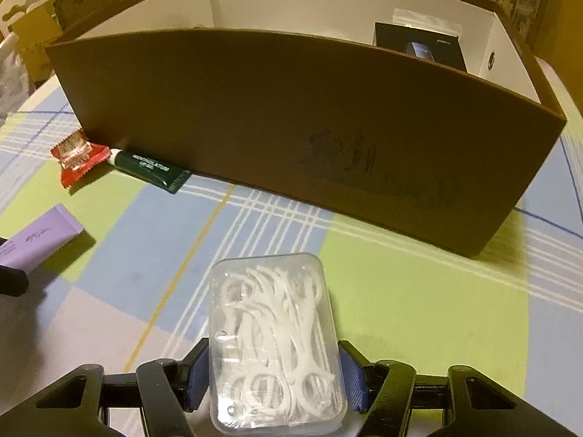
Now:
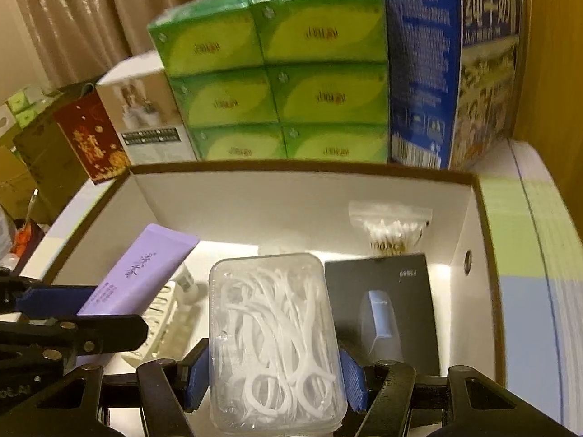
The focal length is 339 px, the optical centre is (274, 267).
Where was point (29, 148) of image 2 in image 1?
[67, 13]
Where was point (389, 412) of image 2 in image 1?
on the gripper
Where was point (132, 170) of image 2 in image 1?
out of view
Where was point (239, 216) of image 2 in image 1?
[295, 14]
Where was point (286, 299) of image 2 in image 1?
moved
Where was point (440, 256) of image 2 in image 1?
hidden
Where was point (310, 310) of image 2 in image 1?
moved
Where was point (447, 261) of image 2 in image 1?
hidden
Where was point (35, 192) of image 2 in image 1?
hidden
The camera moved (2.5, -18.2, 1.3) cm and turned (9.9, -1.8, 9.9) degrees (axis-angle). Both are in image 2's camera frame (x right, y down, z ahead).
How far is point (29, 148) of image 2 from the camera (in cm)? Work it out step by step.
Match in image 1: (67, 13)
Lens distortion: too large to triangulate
Estimated depth ≈ 85.5 cm
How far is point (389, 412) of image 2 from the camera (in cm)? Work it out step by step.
Match in image 1: it moves with the camera, so can't triangulate
Estimated depth ≈ 7.0 cm
